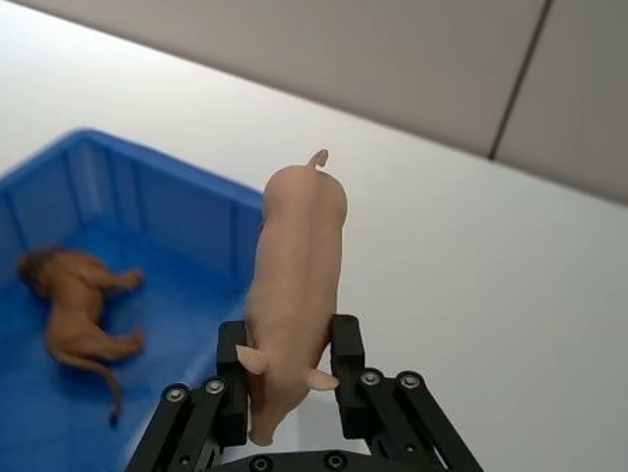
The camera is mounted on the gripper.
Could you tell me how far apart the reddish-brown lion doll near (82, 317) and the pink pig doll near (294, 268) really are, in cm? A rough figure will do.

roughly 18 cm

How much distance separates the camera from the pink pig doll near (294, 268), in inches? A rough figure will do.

roughly 7 in

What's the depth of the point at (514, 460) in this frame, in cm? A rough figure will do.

roughly 30 cm

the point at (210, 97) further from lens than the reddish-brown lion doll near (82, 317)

yes

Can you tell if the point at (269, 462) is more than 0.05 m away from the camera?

yes

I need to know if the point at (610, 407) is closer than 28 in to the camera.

yes

